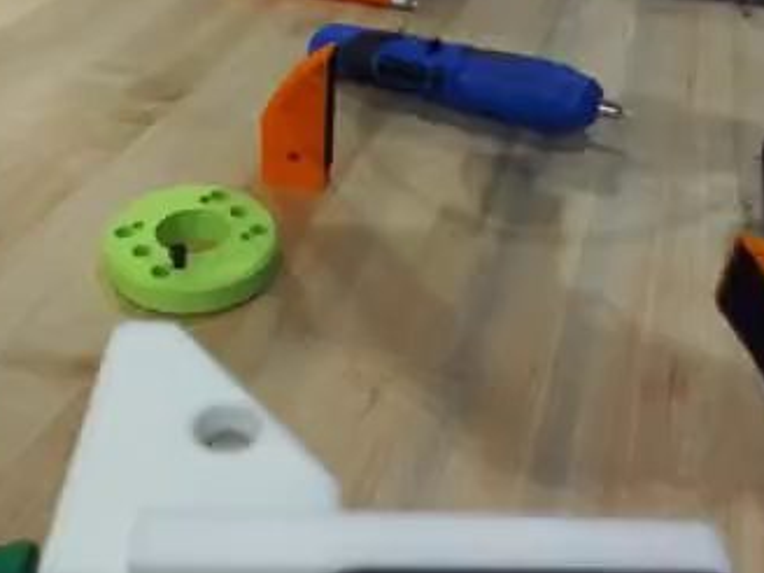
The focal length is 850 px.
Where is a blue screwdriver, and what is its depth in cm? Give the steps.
Position in the image: (525, 92)
Endpoints: (313, 38), (623, 116)
Size in pixels = √((623 - 313)² + (116 - 38)²) = 320 px
Physical size ≈ 22.4 cm
Distance from the camera = focal length × physical size / size in pixels = 850 × 22.4 / 320 = 59.5 cm
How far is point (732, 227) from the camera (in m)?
0.496
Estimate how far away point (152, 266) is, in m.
0.412
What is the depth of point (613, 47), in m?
0.693
